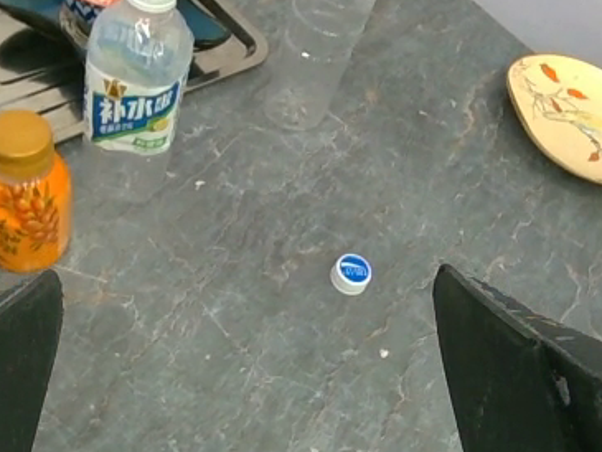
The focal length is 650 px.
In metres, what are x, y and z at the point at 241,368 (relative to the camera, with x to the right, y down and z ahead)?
(-0.043, 0.101, 0.459)

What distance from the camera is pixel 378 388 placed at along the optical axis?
0.48m

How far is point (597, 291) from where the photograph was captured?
1.994 feet

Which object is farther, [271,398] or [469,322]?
[271,398]

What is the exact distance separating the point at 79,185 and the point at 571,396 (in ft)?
1.55

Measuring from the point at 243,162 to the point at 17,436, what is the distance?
18.16 inches

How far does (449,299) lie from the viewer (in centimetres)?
14.2

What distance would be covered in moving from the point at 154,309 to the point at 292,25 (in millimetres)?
257

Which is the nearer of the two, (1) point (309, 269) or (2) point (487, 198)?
(1) point (309, 269)

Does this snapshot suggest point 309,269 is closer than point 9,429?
No

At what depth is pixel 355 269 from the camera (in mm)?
521

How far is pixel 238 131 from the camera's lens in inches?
23.26

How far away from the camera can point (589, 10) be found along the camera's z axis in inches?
31.38

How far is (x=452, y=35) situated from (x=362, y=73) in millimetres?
164

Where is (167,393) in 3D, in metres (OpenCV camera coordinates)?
(-0.090, 0.112, 0.433)

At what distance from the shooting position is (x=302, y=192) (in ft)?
1.87

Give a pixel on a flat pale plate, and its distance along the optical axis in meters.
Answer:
[589, 117], 0.749 meters

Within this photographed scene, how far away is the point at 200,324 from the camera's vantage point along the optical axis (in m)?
0.47

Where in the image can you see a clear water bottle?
[137, 70]
